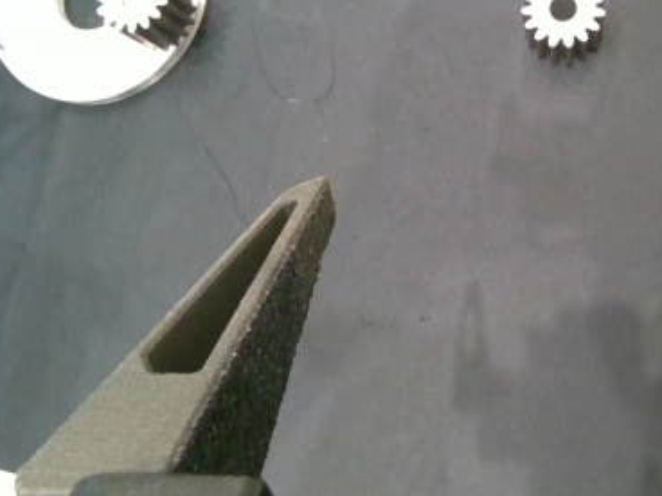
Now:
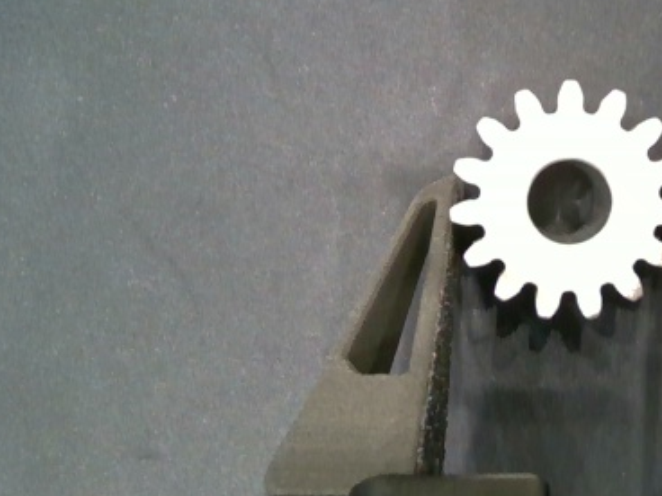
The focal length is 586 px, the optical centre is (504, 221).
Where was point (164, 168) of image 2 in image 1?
[446, 17]
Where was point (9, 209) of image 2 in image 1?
[384, 32]
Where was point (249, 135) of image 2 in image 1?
[480, 6]
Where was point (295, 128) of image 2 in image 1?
[499, 3]
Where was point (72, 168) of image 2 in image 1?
[410, 17]
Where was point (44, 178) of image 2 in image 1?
[398, 21]
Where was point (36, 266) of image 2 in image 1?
[391, 54]
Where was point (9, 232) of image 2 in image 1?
[382, 41]
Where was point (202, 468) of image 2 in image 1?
[447, 135]
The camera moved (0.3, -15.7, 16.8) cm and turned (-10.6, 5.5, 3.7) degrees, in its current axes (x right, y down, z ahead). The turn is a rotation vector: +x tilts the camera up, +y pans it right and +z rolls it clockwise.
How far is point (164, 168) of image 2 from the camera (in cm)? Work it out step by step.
Match in image 1: (446, 17)
Lens distortion: small
Without the rotation = (446, 17) rotated by (10.6, -5.5, -3.7) degrees = (362, -112)
Parallax in y = -112 - 168 = -280 px
Pixels from centre = -112 - 221 = -333 px
Depth = (focal length * move down - pixels from centre * move ahead) / parallax = (586 * (-15.7) - (-333) * 16.8) / (-280) = (-9200.2 - (-5594.4)) / (-280) = -3605.8 / (-280) = 12.9 cm
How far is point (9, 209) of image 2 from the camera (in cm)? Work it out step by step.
Match in image 1: (384, 32)
Lens distortion: small
Without the rotation = (384, 32) rotated by (10.6, -5.5, -3.7) degrees = (294, -93)
Parallax in y = -93 - 209 = -302 px
Pixels from centre = -93 - 221 = -314 px
Depth = (focal length * move down - pixels from centre * move ahead) / parallax = (586 * (-15.7) - (-314) * 16.8) / (-302) = (-9200.2 - (-5275.2)) / (-302) = -3925 / (-302) = 13.0 cm
